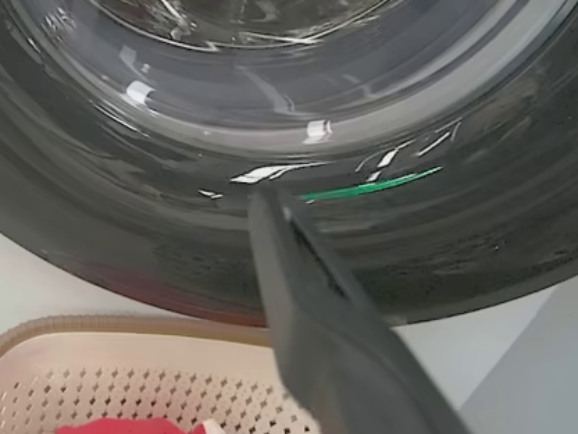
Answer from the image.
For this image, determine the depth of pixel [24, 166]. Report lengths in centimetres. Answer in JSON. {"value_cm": 35.8}
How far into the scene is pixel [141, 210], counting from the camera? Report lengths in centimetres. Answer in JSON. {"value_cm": 38.7}
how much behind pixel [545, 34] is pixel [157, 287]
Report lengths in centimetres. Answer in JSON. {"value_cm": 5.4}
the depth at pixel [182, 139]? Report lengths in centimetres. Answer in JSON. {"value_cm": 38.1}
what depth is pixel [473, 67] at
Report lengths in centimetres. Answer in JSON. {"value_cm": 37.8}
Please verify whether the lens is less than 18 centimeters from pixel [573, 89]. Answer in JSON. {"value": false}
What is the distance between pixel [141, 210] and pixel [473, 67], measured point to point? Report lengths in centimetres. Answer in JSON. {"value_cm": 19.6}
